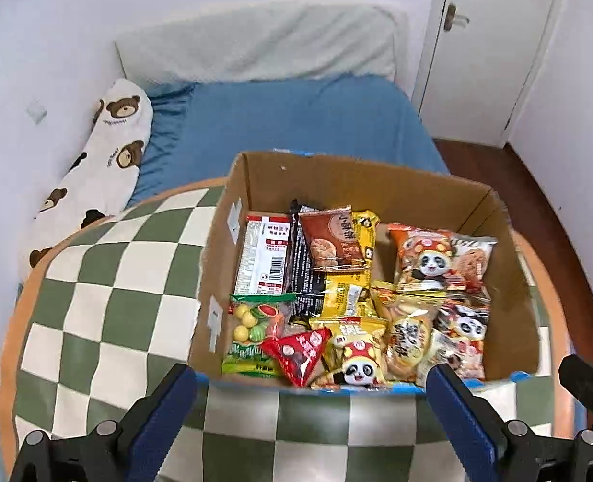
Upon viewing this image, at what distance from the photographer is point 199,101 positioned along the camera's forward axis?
1334 mm

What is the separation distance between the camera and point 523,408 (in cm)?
26.5

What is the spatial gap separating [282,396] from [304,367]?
0.067 metres

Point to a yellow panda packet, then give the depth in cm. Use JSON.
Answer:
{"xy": [356, 354], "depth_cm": 27.3}

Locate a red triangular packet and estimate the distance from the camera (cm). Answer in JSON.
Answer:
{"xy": [301, 351], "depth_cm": 26.4}

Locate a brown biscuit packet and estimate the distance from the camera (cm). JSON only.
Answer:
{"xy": [332, 239], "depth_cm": 34.0}

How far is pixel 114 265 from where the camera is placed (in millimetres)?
360

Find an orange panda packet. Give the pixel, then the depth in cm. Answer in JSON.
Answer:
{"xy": [428, 255], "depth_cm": 30.8}

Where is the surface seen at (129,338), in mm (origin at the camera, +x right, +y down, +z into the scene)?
(-210, 113, 308)

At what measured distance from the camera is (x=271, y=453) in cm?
25.8

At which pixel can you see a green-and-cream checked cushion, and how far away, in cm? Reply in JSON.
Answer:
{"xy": [116, 301], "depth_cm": 33.2}

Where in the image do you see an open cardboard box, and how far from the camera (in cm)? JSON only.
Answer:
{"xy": [489, 301], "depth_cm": 30.8}

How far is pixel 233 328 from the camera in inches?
12.49

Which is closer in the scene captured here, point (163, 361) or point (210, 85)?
point (163, 361)

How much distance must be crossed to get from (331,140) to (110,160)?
909 millimetres

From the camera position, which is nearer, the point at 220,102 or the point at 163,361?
the point at 163,361

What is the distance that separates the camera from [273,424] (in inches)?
10.86

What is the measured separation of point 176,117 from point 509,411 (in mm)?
1572

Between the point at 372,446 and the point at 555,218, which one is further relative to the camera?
the point at 555,218

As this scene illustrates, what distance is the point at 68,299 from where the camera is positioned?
1.092 ft

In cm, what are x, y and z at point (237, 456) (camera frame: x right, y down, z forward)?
(-6.9, 23.2, 25.4)

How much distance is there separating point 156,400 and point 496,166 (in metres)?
2.391

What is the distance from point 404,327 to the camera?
292mm
